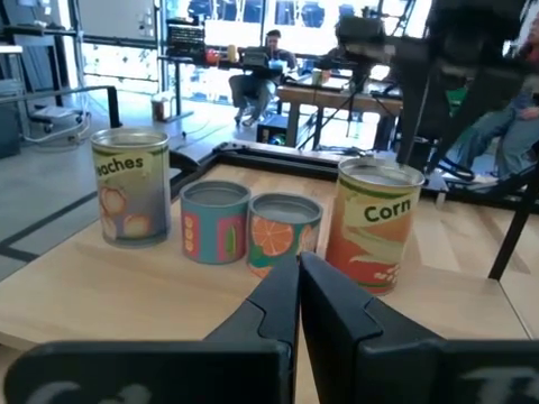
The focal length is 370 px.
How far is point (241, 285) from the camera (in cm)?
30.4
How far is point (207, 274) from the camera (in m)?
0.315
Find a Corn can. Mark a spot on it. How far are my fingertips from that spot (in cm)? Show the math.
Where the fingertips would meet: at (296, 269), depth ≈ 11.0 cm
Corn can: at (377, 235), depth ≈ 26.7 cm
Ahead = object depth - fingertip depth = 26.7 - 11.0 = 15.7 cm
Right of the fingertips ≈ 7.4 cm
Down from the fingertips ≈ 0.3 cm
Distance = √(ahead² + right² + down²) = √(15.7² + 7.4² + 0.3²) = 17.4 cm
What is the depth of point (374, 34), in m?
0.264
